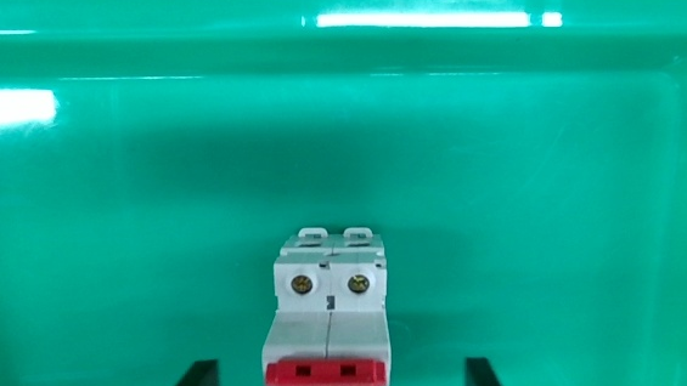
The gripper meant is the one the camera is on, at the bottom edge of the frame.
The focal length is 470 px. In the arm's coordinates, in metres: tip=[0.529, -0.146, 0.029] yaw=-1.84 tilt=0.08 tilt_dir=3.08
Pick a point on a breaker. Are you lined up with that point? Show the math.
Breaker: pixel (328, 374)
Going straight down, the gripper lands at: (341, 372)
Offset right in the image ≈ -0.002 m
Offset up in the image ≈ 0.019 m
Image right, in the arm's axes = (cos(yaw), sin(yaw)) = (cos(-1.84), sin(-1.84)) = (-0.266, -0.964)
Image up, in the arm's axes = (-sin(yaw), cos(yaw)) = (0.964, -0.266)
Move = offset right * image right + offset up * image up = -0.002 * (-0.266, -0.964) + 0.019 * (0.964, -0.266) = (0.019, -0.003) m
New position = tip + move = (0.529, -0.146) + (0.019, -0.003) = (0.548, -0.149) m
Distance to move = sqrt(0.019^2 + (-0.003)^2) = 0.019 m
Lined up (within 0.02 m)? 0.019 < 0.02, so yes
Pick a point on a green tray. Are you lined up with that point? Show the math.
Green tray: pixel (371, 11)
Going straight down, the gripper lands at: (341, 372)
Offset right in the image ≈ 0.013 m
Offset up in the image ≈ 0.120 m
Image right, in the arm's axes = (cos(yaw), sin(yaw)) = (cos(-1.84), sin(-1.84)) = (-0.266, -0.964)
Image up, in the arm's axes = (-sin(yaw), cos(yaw)) = (0.964, -0.266)
Move = offset right * image right + offset up * image up = 0.013 * (-0.266, -0.964) + 0.120 * (0.964, -0.266) = (0.112, -0.044) m
New position = tip + move = (0.529, -0.146) + (0.112, -0.044) = (0.641, -0.190) m
Distance to move = sqrt(0.112^2 + (-0.044)^2) = 0.120 m
Lined up (within 0.02 m)? 0.120 >= 0.02, so no
